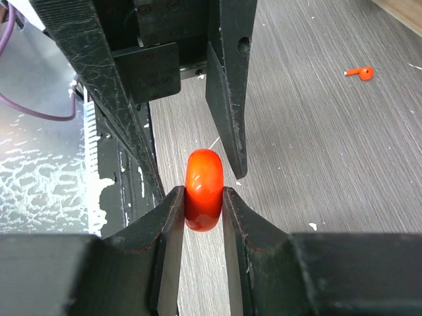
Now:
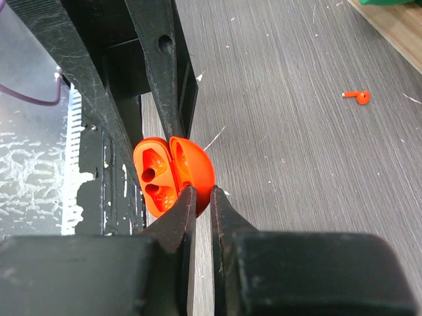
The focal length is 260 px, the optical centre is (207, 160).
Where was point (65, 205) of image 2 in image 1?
[90, 210]
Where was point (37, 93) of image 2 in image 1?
[55, 110]
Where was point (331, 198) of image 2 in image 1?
[343, 177]
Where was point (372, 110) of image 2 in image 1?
[377, 84]
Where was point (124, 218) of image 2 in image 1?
hidden
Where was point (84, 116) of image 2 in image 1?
[98, 126]
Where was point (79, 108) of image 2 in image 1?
[93, 120]
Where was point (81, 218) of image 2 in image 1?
[105, 221]
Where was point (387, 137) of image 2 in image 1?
[395, 109]
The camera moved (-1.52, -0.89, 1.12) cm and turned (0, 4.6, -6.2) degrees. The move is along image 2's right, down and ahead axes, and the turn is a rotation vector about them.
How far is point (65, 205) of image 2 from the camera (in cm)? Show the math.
In image 1: (90, 210)
Lens distortion: small
Corrected for the turn = (90, 210) rotated by (0, -4.6, 6.2) degrees = (59, 197)
Parallax in y = 197 − 205 = -8 px, too small to triangulate
Depth by eye ≈ 38.2 cm
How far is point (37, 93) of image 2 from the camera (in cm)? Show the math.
In image 1: (55, 110)
Lens distortion: small
Corrected for the turn = (55, 110) rotated by (0, -4.6, 6.2) degrees = (32, 89)
Parallax in x = 32 − 37 = -5 px, too small to triangulate
Depth by eye ≈ 46.3 cm
